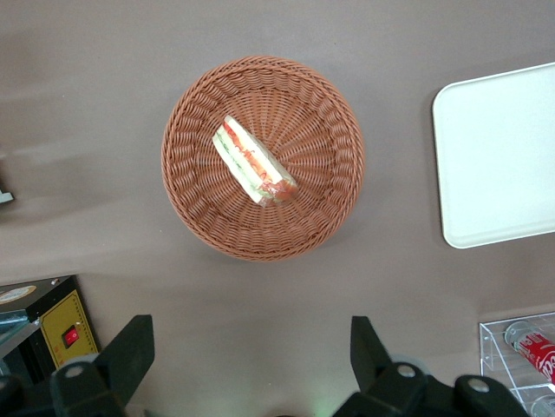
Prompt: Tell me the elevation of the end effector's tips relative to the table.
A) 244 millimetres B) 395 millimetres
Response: B

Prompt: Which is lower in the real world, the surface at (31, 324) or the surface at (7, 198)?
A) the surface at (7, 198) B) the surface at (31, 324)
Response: A

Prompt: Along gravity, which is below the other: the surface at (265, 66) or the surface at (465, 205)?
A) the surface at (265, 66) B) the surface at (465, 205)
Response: B

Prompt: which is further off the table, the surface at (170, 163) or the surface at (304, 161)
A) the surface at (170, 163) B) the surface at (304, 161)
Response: A

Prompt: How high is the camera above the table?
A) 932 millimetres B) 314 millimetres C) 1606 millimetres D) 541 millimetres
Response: D

